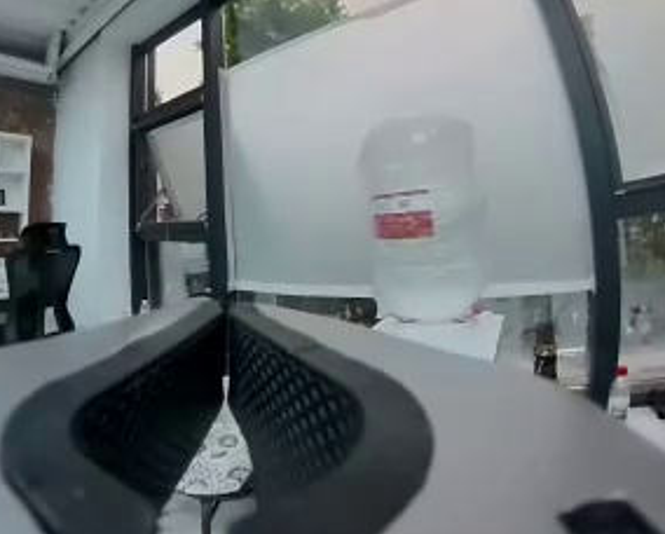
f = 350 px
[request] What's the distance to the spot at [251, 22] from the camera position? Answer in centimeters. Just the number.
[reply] 164.4
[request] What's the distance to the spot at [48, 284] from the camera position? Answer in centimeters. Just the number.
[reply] 169.3
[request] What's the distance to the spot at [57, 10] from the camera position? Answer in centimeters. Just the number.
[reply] 167.3
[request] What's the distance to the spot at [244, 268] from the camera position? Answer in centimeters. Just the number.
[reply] 192.1
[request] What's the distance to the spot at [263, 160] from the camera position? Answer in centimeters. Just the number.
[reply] 173.7
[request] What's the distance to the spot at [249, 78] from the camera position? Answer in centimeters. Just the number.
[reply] 169.5
